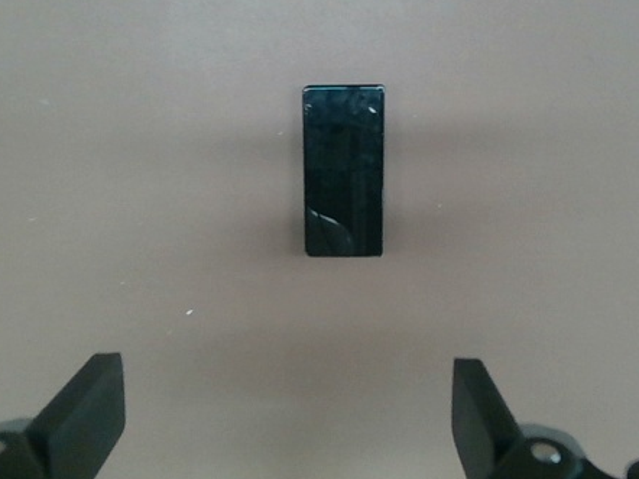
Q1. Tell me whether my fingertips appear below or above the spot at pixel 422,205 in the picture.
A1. Below

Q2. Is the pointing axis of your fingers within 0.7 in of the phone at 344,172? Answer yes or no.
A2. No

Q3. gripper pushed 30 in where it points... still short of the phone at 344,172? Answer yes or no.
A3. No

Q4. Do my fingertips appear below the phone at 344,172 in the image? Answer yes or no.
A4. Yes

